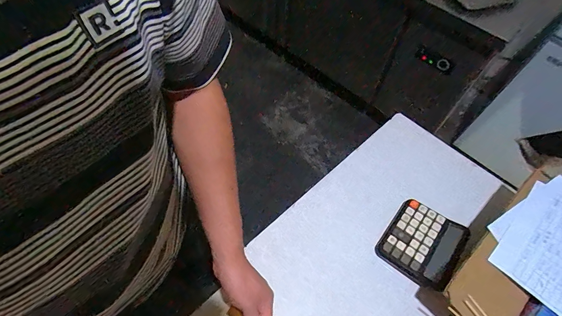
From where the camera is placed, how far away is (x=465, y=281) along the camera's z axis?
1.553 feet

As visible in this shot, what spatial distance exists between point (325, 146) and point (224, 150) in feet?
1.182

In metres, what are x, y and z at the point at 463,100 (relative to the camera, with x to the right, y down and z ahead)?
(1.017, -0.320, 1.733)

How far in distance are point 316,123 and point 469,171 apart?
0.365 metres

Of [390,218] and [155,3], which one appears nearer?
[155,3]

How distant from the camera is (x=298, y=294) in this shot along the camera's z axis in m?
0.571

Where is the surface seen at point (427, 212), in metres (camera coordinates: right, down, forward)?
(0.294, 0.109, 0.622)

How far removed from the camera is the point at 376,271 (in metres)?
0.596

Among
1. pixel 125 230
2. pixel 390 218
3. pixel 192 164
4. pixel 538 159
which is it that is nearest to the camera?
pixel 125 230

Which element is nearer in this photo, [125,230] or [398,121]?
[125,230]

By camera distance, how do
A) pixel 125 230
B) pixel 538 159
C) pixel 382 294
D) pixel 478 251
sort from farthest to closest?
pixel 538 159 → pixel 382 294 → pixel 478 251 → pixel 125 230

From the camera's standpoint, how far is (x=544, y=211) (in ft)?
1.759

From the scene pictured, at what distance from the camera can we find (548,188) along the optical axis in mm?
561

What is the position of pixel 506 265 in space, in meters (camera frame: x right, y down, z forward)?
(0.359, 0.172, 0.496)

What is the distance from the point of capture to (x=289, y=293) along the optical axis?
570 millimetres

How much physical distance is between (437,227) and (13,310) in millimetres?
631

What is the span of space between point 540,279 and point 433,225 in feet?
0.563

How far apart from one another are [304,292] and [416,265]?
0.212 meters

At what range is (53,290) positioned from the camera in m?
0.282

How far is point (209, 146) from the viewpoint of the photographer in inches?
16.76

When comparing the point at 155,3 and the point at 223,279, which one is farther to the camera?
the point at 223,279

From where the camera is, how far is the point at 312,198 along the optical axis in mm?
674

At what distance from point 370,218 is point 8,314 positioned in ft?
1.890
